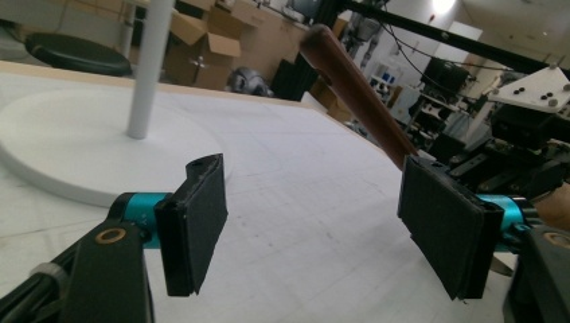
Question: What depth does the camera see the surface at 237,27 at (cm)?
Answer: Approximately 239.8 cm.

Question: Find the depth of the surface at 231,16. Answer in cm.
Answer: Its depth is about 242.2 cm.

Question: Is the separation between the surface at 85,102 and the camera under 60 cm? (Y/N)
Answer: Y

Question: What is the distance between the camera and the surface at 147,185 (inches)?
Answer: It's roughly 9.4 in from the lens.

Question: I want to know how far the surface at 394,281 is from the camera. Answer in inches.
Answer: Looks like 10.8 in.

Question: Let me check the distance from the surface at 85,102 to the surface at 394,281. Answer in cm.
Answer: About 36.8 cm, straight-line.

